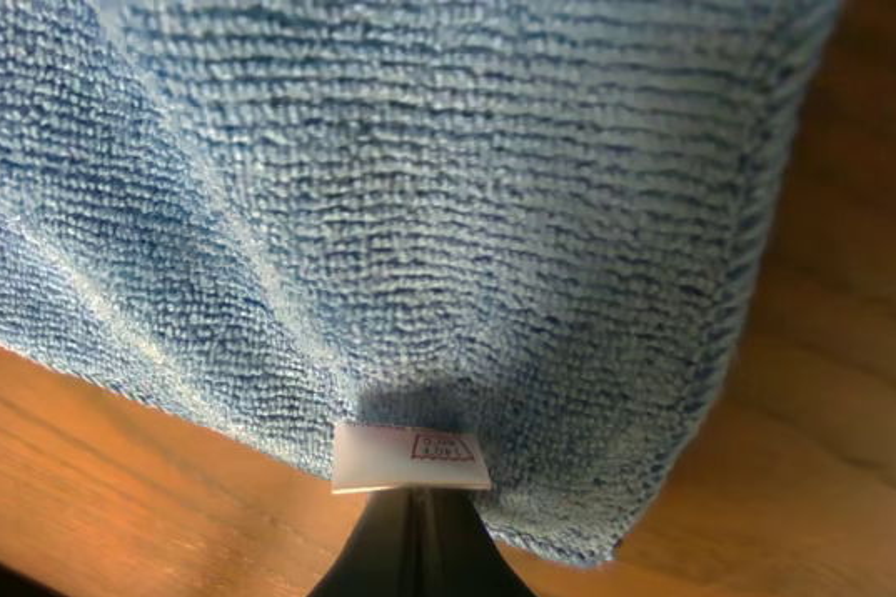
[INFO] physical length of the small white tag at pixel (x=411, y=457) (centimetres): 2.4
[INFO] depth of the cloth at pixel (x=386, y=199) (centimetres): 6.8
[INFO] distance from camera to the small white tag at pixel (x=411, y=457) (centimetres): 8.4
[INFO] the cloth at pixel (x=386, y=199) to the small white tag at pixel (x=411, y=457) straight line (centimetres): 4.1
